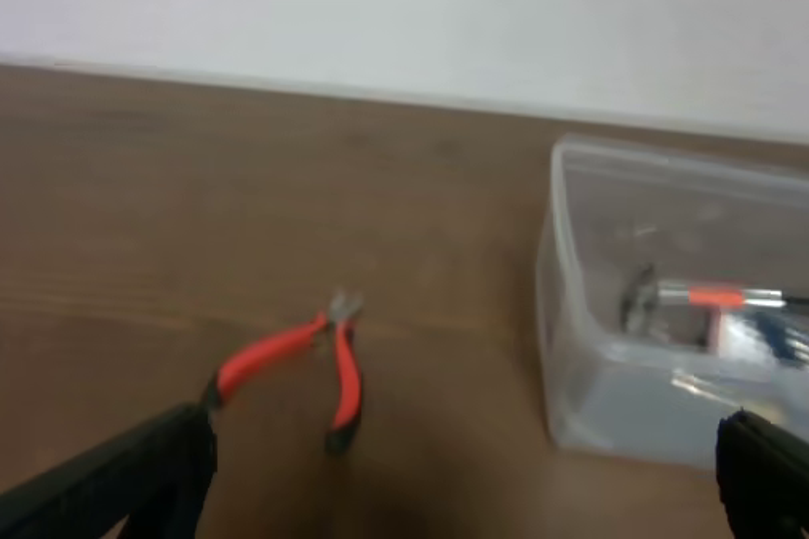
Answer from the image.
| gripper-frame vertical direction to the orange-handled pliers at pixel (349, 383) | down |
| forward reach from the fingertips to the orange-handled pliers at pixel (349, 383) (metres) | 0.161 |
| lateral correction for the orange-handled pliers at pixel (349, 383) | left |
